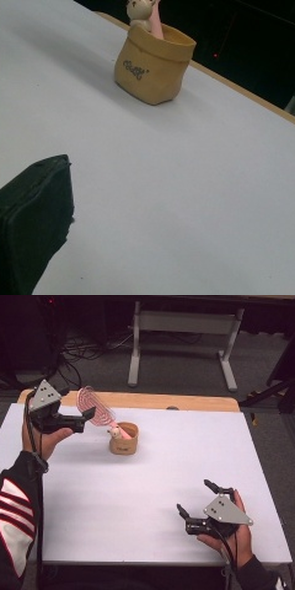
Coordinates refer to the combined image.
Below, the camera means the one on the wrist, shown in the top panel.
Quick one: is the pot seen at column 153, row 61 under 4 inches wide? True or false?
=> true
Estimate depth: the pot seen at column 153, row 61. I need it in inches. Answer in a sentence.
=> Relative to the camera, the pot seen at column 153, row 61 sits at a depth of 12 inches.
